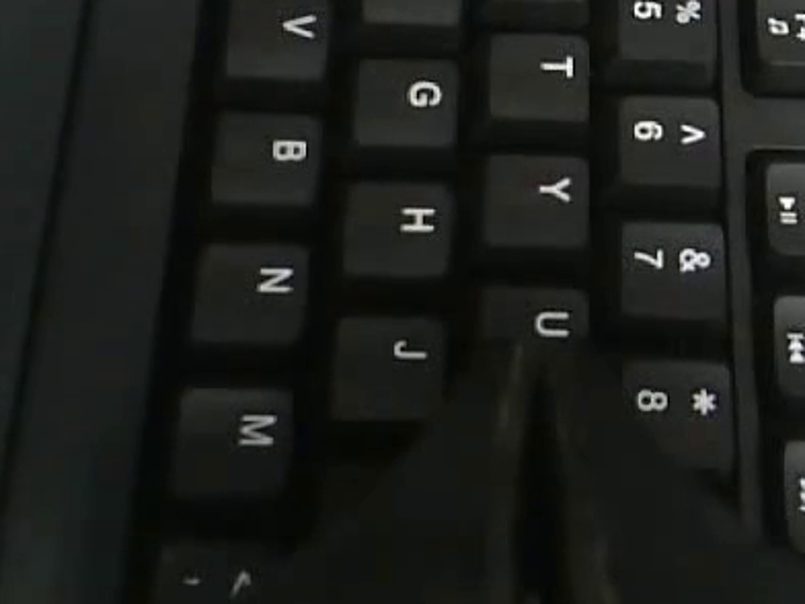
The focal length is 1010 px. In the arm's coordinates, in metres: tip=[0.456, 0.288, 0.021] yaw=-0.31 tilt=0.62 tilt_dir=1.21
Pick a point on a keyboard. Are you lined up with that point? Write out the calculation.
Keyboard: pixel (393, 50)
Where the gripper would land, going straight down: (530, 465)
Gap right in the picture ~ -0.021 m
Gap up in the picture ~ 0.058 m
Picture right, in the arm's axes = (cos(yaw), sin(yaw)) = (cos(-0.31), sin(-0.31)) = (0.952, -0.305)
Picture up, in the arm's axes = (-sin(yaw), cos(yaw)) = (0.305, 0.952)
Move = gap right * picture right + gap up * picture up = -0.021 * (0.952, -0.305) + 0.058 * (0.305, 0.952) = (-0.002, 0.062) m
New position = tip + move = (0.456, 0.288) + (-0.002, 0.062) = (0.454, 0.350) m
Length of the move = sqrt((-0.002)**2 + 0.062**2) = 0.062 m
Lined up (within 0.02 m)? 0.062 >= 0.02, so no
